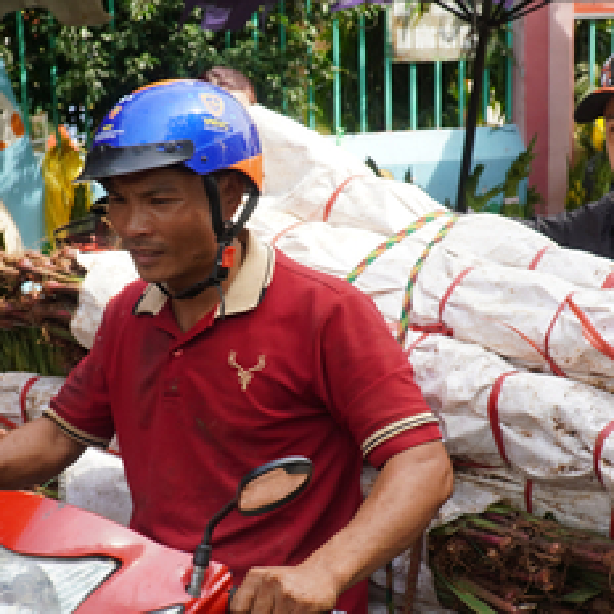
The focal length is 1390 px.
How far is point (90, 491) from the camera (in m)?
3.141
